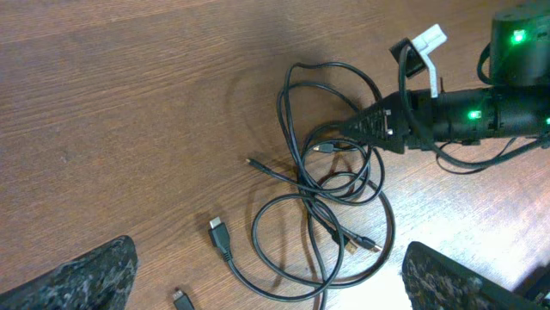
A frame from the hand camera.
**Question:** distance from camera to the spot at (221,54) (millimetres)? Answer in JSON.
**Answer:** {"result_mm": 376}

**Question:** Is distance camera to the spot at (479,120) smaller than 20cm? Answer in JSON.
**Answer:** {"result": false}

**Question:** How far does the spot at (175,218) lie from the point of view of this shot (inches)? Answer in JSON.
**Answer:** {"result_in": 12.4}

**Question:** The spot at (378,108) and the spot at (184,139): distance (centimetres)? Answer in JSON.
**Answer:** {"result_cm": 23.0}

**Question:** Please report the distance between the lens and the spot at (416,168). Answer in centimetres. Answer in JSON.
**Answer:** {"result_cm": 43.2}

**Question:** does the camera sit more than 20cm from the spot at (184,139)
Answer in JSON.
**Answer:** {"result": true}

